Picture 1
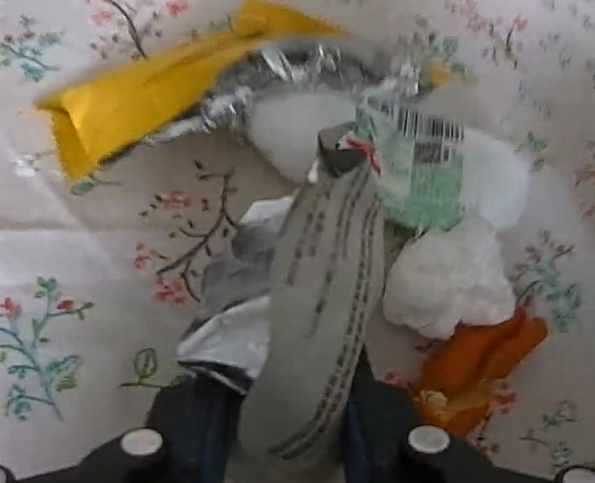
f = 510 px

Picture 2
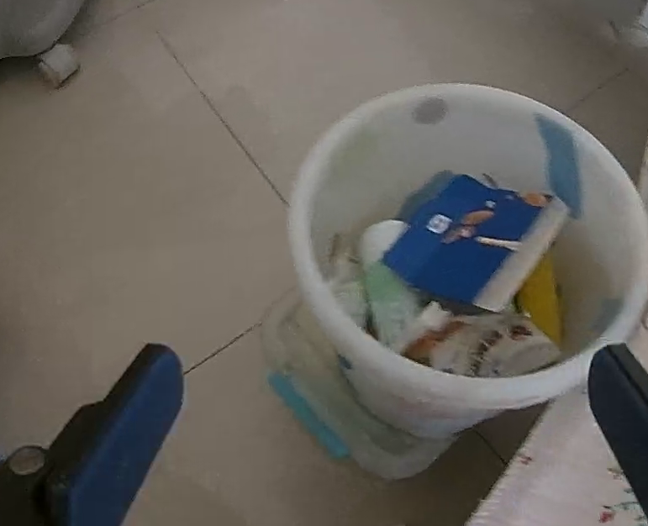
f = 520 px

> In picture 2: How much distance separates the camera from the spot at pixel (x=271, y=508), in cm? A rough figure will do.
Roughly 46 centimetres.
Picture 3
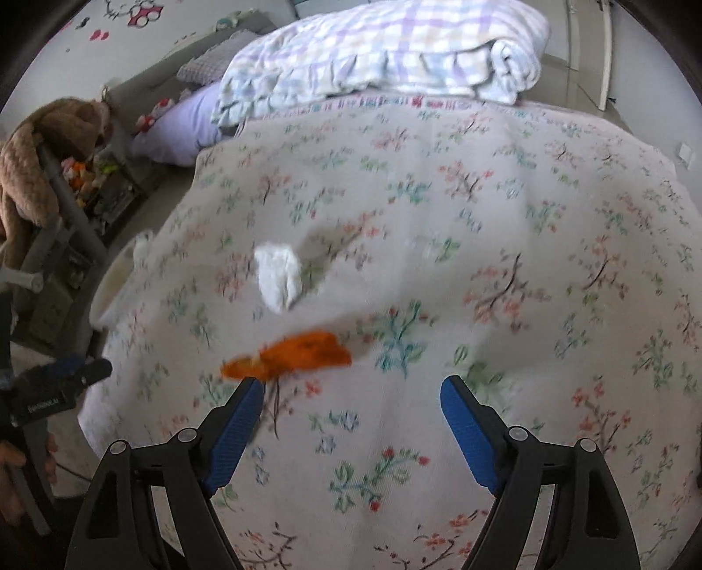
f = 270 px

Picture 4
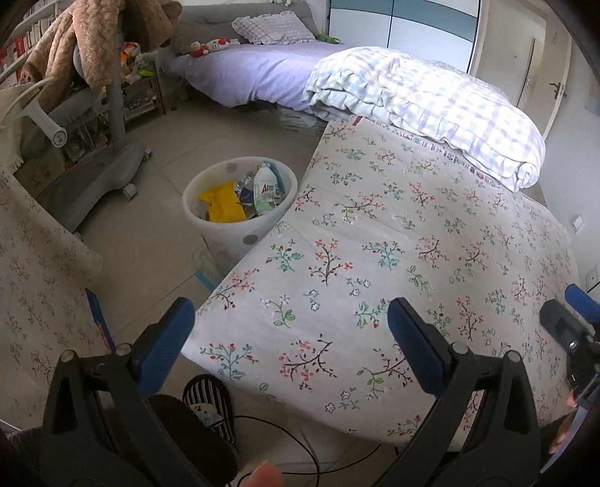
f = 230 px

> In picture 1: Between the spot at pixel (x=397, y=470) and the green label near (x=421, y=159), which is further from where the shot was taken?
The green label near (x=421, y=159) is more distant.
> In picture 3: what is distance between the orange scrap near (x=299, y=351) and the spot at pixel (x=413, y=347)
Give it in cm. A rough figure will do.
roughly 6 centimetres
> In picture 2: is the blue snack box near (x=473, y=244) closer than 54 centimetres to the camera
Yes.
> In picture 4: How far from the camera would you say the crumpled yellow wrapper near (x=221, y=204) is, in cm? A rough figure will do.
36 centimetres, roughly.
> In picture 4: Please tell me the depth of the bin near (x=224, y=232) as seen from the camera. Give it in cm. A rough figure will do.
Depth: 29 centimetres.
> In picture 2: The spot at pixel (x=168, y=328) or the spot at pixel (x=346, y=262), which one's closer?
The spot at pixel (x=346, y=262) is closer to the camera.
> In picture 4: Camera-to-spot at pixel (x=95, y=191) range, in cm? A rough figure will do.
Roughly 67 centimetres from the viewpoint.
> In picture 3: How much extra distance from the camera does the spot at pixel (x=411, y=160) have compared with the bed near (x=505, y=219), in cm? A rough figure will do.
The spot at pixel (x=411, y=160) sits 6 centimetres further back.
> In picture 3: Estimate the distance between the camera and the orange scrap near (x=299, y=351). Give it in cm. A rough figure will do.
Roughly 15 centimetres from the viewpoint.
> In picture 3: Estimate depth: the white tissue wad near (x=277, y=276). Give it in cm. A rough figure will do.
I'd say 17 centimetres.
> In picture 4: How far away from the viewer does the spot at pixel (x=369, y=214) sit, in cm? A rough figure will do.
Somewhere near 31 centimetres.
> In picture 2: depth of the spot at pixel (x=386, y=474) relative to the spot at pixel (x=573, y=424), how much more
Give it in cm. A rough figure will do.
The gap is 17 centimetres.
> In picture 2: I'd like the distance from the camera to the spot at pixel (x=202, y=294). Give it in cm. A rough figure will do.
Approximately 55 centimetres.
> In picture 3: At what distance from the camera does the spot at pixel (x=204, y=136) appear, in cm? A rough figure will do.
Maybe 68 centimetres.
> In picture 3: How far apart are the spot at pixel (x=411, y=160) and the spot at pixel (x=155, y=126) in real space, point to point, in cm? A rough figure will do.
Looks like 137 centimetres.
